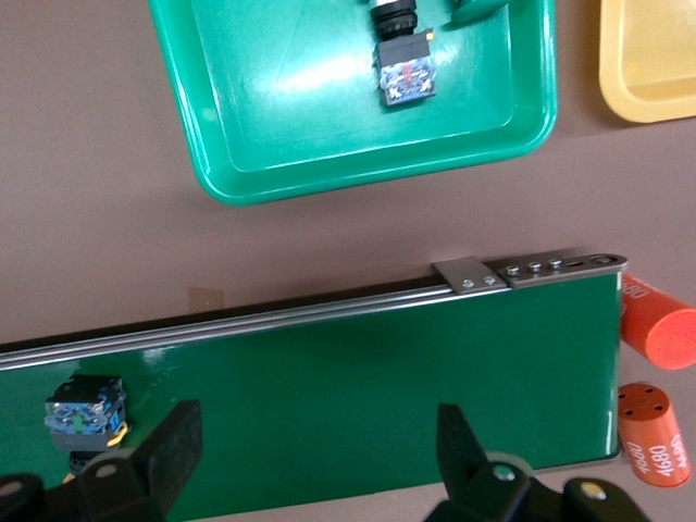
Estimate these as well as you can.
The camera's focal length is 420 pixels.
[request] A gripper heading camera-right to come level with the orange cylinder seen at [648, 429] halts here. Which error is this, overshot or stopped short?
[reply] stopped short
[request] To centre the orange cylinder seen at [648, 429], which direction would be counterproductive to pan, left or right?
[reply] left
